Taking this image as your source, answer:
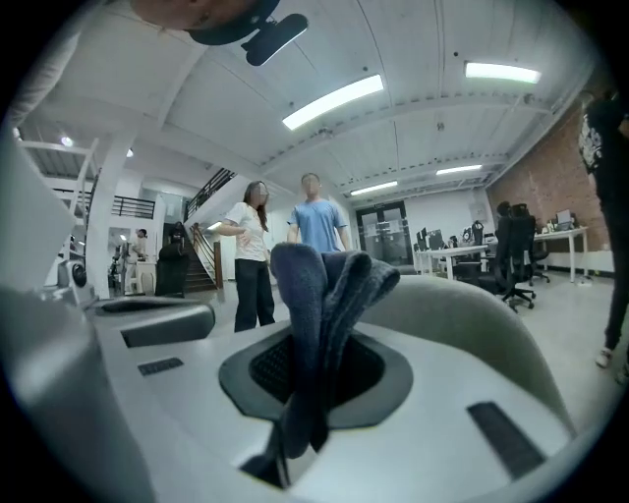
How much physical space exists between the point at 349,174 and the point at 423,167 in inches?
76.24

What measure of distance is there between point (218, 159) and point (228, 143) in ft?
1.06

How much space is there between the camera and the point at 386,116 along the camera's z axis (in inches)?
62.26

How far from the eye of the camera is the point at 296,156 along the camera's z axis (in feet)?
7.88

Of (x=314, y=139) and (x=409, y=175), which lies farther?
(x=409, y=175)

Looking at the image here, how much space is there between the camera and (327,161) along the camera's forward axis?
294.6 cm

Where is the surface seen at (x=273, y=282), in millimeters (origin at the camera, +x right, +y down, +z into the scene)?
(-1195, 921, 3777)

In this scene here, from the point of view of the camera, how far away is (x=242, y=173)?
2.55m

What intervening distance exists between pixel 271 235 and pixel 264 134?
2778mm

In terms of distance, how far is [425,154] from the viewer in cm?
262.2

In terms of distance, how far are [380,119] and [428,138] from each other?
1.36 metres

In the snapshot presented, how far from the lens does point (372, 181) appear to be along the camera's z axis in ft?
12.20

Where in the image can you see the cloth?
[319,294]

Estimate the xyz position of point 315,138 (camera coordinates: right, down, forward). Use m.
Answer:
(-0.050, -1.825, 2.140)

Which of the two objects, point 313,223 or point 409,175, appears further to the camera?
point 409,175

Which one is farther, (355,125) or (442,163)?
(442,163)

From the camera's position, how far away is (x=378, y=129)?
203.6cm

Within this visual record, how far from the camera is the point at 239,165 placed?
243.0 cm
